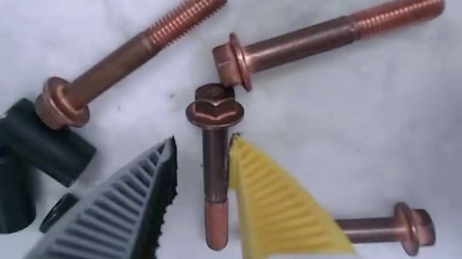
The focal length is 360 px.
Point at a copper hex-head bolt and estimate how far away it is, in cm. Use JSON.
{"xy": [237, 61], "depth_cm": 13.0}
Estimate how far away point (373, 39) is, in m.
0.135
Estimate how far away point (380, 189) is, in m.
0.156
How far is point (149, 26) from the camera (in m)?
0.139
